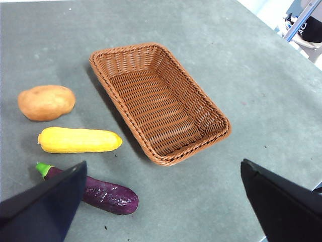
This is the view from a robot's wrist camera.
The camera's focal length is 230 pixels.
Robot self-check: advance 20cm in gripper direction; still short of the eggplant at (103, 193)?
no
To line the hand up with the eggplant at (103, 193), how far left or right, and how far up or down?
9.1cm left and 14.8cm down to line up with the eggplant at (103, 193).
